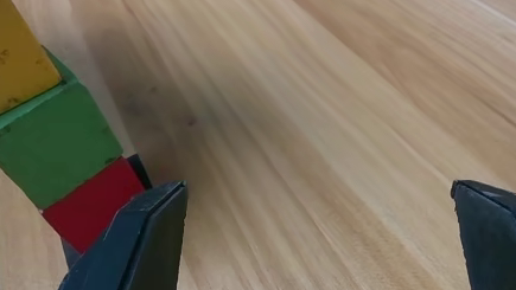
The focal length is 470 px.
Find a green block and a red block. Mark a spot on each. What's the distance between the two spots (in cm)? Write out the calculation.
Green block: pixel (52, 143), depth ~ 16.9 cm
Red block: pixel (81, 216), depth ~ 19.5 cm
Gap in the image plane ~ 2.8 cm
Depth gap = 19.5 - 16.9 = 2.6 cm
Straight-line distance = sqrt(gap in the image plane**2 + depth gap**2) = sqrt(2.8**2 + 2.6**2) = 3.8 cm
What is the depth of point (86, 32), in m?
0.340
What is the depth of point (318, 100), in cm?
25.6
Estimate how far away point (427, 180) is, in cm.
21.1
